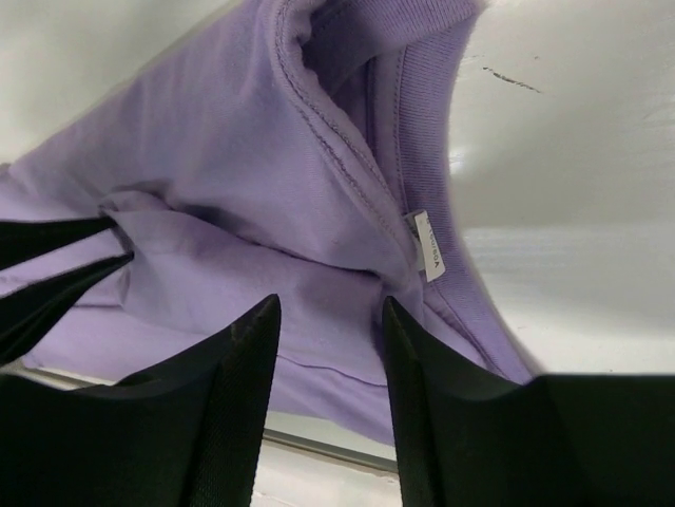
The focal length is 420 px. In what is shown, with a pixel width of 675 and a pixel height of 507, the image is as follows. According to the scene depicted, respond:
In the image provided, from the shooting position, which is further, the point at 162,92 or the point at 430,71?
the point at 162,92

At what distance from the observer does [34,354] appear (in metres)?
0.54

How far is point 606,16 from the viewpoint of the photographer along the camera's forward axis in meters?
0.10

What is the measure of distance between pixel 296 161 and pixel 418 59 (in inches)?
2.06

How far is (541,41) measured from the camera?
4.24 inches

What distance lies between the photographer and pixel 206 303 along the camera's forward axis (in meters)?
0.20

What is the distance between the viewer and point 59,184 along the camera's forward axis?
9.45 inches

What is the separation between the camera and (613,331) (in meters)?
0.15

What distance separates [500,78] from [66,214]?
0.863ft

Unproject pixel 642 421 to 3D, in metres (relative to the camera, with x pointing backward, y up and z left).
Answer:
(-0.032, -0.013, -0.023)

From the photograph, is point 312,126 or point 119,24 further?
point 119,24

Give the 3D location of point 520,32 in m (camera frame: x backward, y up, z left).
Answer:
(-0.108, 0.058, -0.046)

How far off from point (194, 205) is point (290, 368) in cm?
12.2

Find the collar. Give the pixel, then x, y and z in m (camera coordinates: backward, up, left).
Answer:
(343,158), at (-0.128, 0.028, 0.001)

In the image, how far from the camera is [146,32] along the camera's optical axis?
15.8cm

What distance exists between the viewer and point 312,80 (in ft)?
0.39

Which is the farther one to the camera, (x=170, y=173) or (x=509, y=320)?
(x=170, y=173)
